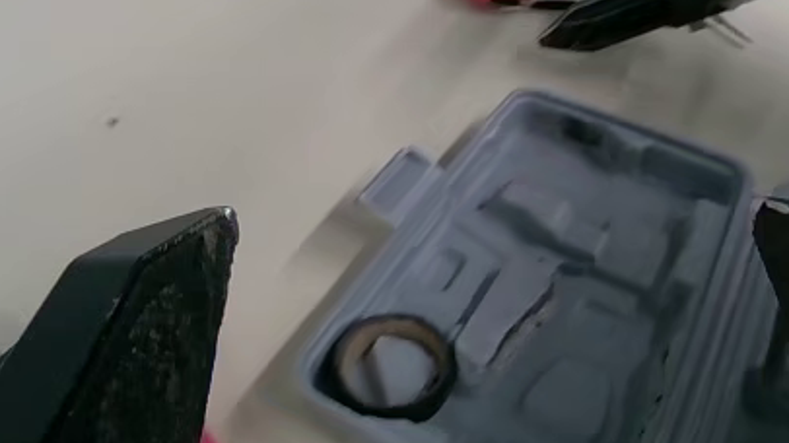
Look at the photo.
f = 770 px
Give me the width of the black tape roll, please. Use inches. Reply in plain English. The breadth of the black tape roll is about 1.8 inches.
Nearer to camera: the black tape roll, or the tool case? Reply in plain English. Depth-wise, of the black tape roll and the tool case, the nearer is the black tape roll.
